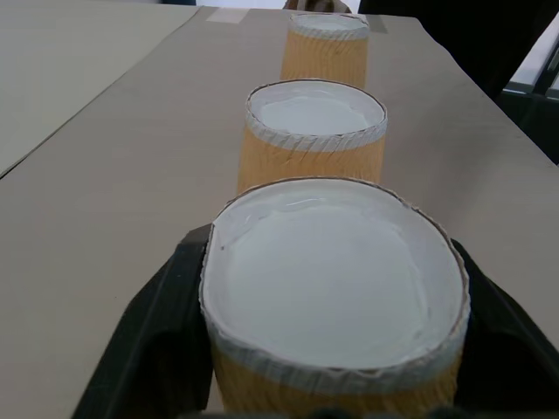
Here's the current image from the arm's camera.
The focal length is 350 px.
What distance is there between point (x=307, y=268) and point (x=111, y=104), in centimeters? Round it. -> about 30 centimeters
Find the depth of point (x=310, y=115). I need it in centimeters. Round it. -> about 12 centimeters
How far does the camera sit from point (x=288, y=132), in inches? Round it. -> about 4 inches
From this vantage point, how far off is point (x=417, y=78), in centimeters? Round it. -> about 40 centimeters
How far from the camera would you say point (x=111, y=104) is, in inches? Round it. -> about 12 inches
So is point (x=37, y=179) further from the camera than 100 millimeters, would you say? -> yes
